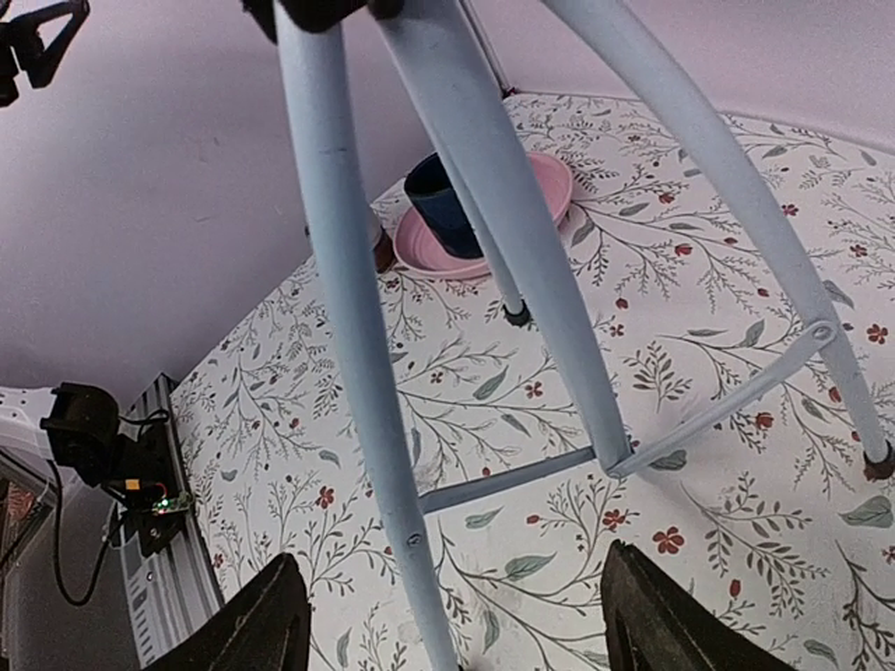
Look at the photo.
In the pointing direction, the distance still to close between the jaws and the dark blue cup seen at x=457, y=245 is 37.6 centimeters.
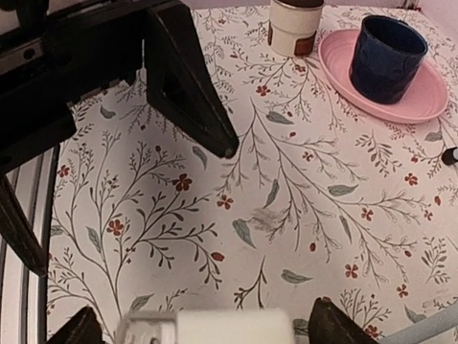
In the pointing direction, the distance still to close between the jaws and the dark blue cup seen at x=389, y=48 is 26.6 centimeters.
